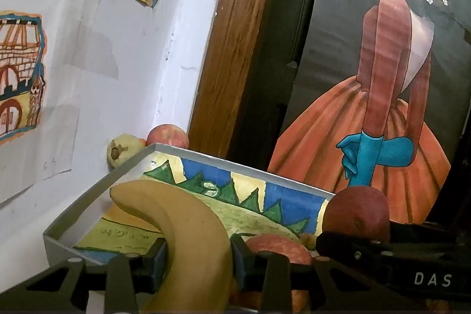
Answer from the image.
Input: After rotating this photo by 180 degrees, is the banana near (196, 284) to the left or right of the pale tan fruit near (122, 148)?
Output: left
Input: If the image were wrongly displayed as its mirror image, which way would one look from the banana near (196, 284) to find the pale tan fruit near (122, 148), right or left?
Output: right
